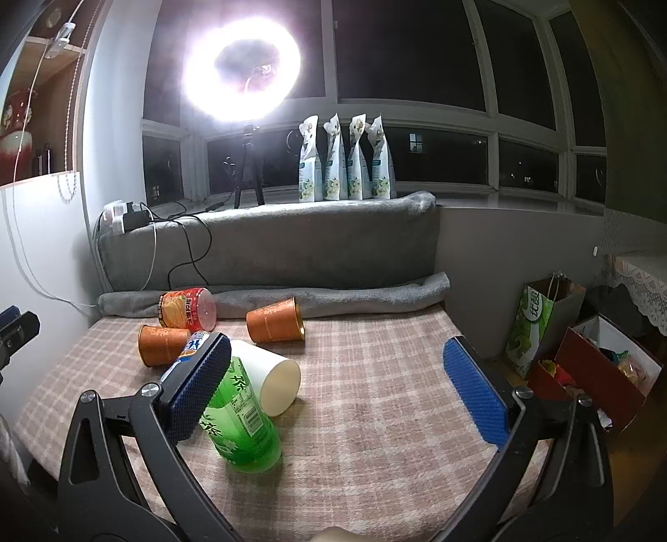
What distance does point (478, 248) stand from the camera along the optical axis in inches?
19.29

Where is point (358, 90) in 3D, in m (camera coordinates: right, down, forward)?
(0.114, -0.829, 1.024)

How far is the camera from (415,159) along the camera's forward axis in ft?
3.78

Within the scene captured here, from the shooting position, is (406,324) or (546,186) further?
(546,186)

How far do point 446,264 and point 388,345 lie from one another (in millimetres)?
230

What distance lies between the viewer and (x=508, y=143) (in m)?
1.09

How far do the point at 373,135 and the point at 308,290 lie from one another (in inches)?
16.20

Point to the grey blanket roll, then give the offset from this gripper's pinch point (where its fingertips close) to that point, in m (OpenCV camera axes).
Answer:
(354,296), offset (0.034, 0.019, 0.317)

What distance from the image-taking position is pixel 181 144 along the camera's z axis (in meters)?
0.99

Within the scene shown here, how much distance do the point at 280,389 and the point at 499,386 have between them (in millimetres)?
242

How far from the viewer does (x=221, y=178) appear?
1161mm

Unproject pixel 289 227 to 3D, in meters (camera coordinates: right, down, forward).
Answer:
(-0.083, -0.067, 0.464)

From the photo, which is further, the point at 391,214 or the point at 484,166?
the point at 484,166

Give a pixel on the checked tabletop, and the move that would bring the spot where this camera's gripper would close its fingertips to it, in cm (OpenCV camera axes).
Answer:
(375, 395), offset (4.8, 12.3, 15.2)

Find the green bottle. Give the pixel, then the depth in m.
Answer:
(241, 421), 0.160 m

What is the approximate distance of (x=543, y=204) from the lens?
1.19m

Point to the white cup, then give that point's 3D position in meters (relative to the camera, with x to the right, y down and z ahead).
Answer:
[274,382], at (-0.063, 0.124, 0.246)

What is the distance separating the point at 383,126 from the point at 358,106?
15.3 cm

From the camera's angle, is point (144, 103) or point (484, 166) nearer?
point (144, 103)

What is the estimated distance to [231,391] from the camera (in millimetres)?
156

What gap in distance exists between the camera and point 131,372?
0.960 feet
